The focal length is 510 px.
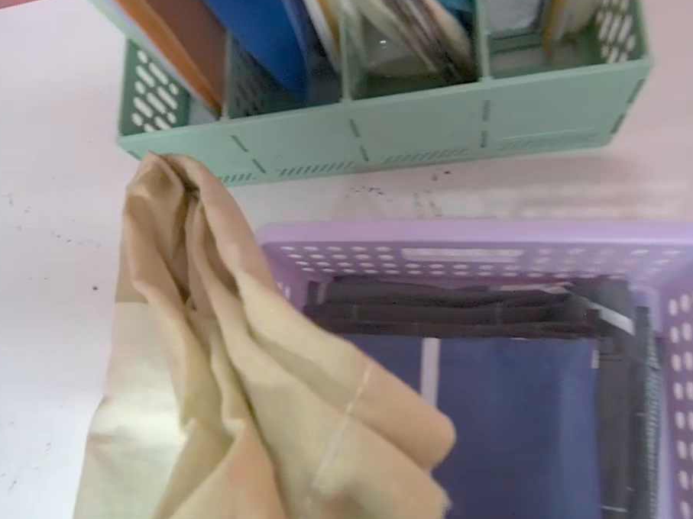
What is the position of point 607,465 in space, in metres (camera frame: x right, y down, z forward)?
(0.124, 0.092, 0.249)

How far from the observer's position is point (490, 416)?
26.1 cm

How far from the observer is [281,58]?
0.374m

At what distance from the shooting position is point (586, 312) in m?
0.294

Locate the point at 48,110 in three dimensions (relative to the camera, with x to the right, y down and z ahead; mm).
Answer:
(-290, -135, 488)

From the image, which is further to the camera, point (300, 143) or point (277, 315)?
point (300, 143)

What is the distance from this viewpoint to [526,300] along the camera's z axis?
0.311m

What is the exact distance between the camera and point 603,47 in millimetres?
354

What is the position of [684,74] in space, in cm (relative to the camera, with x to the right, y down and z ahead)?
(23.1, -11.8, 36.4)

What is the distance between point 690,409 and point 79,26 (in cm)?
58.4

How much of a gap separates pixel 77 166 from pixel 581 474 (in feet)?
1.481

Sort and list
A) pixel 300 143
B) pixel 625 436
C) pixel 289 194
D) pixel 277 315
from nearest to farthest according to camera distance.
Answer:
pixel 277 315 → pixel 625 436 → pixel 300 143 → pixel 289 194

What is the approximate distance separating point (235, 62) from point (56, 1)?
12.33 inches

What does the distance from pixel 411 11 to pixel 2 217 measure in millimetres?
408

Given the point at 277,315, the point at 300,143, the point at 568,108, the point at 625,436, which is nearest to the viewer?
the point at 277,315

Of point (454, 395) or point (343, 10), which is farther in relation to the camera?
point (343, 10)

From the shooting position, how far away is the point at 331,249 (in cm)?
31.2

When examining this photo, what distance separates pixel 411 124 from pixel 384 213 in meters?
0.076

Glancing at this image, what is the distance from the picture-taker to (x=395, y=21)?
0.309 metres

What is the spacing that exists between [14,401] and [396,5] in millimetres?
409

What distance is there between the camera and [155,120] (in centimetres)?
38.2

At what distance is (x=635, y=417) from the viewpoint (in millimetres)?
257

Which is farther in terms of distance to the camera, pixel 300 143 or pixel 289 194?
pixel 289 194
